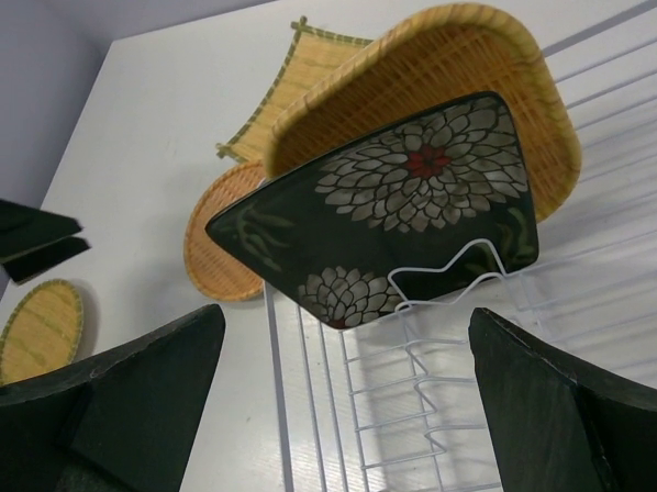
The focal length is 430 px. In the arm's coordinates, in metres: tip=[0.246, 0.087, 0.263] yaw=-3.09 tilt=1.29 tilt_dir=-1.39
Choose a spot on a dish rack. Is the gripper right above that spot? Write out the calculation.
Dish rack: at (387, 442)
Where the gripper would land: (482, 385)
Offset right in the picture ≈ -0.086 m
Offset up in the picture ≈ -0.044 m
Picture right, in the arm's axes = (cos(yaw), sin(yaw)) = (cos(-3.09), sin(-3.09)) = (-0.999, -0.052)
Picture up, in the arm's axes = (-sin(yaw), cos(yaw)) = (0.052, -0.999)
Move = offset right × picture right + offset up × picture up = -0.086 × (-0.999, -0.052) + (-0.044) × (0.052, -0.999) = (0.084, 0.048) m
New position = tip + move = (0.246, 0.087) + (0.084, 0.048) = (0.330, 0.135) m
Distance to move = √(0.084² + 0.048²) = 0.097 m
Lined up (within 0.02 m)? 0.097 ≥ 0.02, so no
